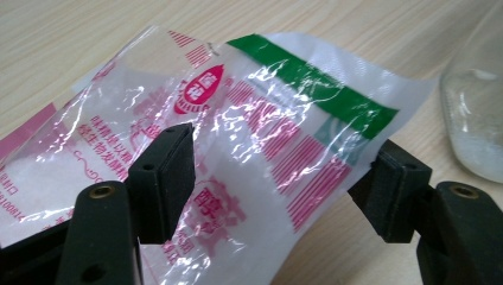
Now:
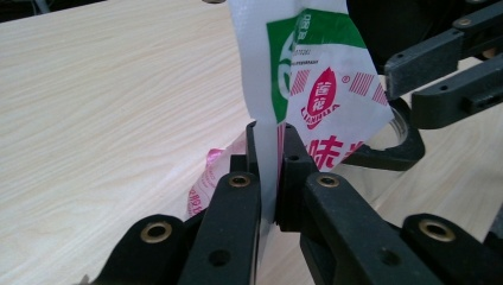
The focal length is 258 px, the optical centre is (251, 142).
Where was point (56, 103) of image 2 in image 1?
[60, 51]
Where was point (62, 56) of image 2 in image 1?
out of view
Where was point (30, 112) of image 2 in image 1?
[30, 65]
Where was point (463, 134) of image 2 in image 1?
out of view
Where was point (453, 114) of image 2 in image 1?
moved
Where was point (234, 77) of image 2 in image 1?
out of view
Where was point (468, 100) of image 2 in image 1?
moved
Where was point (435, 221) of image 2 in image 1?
on the gripper
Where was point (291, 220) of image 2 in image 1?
on the gripper
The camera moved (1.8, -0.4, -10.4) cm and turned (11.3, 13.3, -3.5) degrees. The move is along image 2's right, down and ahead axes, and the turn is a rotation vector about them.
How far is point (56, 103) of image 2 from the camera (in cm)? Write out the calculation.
In image 1: (60, 51)
Lens distortion: small
Without the rotation = (60, 51) rotated by (-11.3, -13.3, 3.5) degrees = (-31, 76)
Parallax in x = -31 - 56 = -87 px
Pixels from centre = -31 - 251 = -282 px
Depth = (focal length * move right - pixels from centre * move ahead) / parallax = (258 * 1.8 - (-282) * (-10.4)) / (-87) = (464.4 - 2932.8) / (-87) = -2468.4 / (-87) = 28.4 cm
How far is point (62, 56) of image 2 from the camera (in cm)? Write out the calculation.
In image 1: out of view, so can't triangulate
Depth by eye ~ 33.8 cm
